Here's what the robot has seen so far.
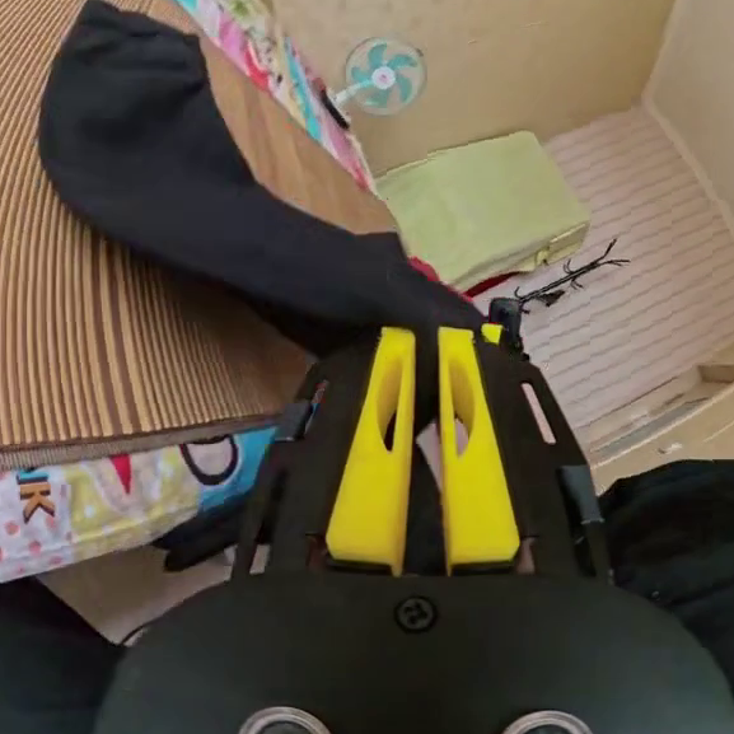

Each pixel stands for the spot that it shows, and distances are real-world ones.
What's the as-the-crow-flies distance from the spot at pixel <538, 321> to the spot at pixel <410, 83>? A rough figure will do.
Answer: A straight line from the spot at pixel <538, 321> to the spot at pixel <410, 83> would be 2.0 meters long.
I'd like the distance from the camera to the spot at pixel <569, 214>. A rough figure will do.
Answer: The distance from the camera to the spot at pixel <569, 214> is 2.2 meters.
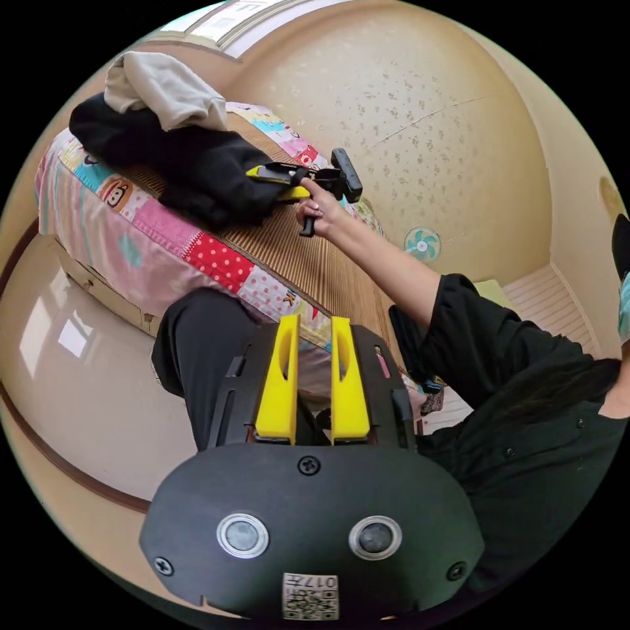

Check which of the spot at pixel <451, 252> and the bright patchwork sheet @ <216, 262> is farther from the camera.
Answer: Between the spot at pixel <451, 252> and the bright patchwork sheet @ <216, 262>, the one lying at greater depth is the spot at pixel <451, 252>.
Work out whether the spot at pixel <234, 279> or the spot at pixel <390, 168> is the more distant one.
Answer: In terms of distance to the camera, between the spot at pixel <234, 279> and the spot at pixel <390, 168> the larger belongs to the spot at pixel <390, 168>.
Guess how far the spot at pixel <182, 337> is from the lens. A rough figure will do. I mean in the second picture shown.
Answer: Measured from the camera, the spot at pixel <182, 337> is 0.3 meters away.
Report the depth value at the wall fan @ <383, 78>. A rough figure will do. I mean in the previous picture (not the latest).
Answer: The depth at the wall fan @ <383, 78> is 1.4 meters.
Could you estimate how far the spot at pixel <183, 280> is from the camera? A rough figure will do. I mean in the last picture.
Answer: Along the camera's viewing axis, the spot at pixel <183, 280> is 0.3 meters out.
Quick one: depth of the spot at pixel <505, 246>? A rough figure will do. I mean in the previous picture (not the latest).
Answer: The distance from the camera to the spot at pixel <505, 246> is 2.4 meters.
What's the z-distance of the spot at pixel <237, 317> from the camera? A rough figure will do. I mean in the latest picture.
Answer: The camera sees the spot at pixel <237, 317> at a depth of 0.3 meters.
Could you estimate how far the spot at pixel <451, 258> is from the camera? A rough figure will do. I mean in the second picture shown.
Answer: From the look of it, the spot at pixel <451, 258> is 2.1 meters from the camera.
